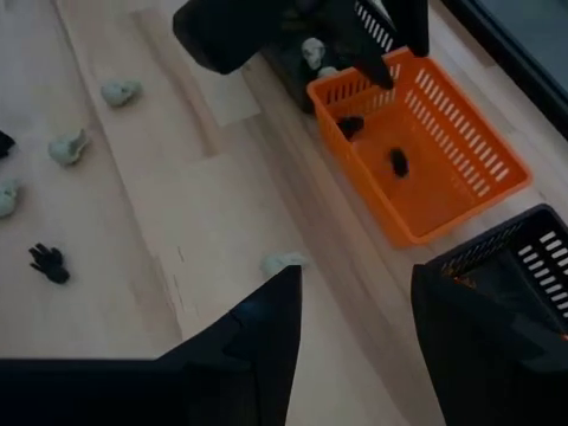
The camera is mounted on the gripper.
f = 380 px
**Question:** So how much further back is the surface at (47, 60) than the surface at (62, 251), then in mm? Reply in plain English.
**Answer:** The depth of the surface at (47, 60) exceeds that of the surface at (62, 251) by 81 mm.

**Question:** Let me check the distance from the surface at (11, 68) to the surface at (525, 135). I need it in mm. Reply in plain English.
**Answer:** Going straight from the surface at (11, 68) to the surface at (525, 135) covers 498 mm.

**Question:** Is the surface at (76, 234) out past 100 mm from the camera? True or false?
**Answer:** True.

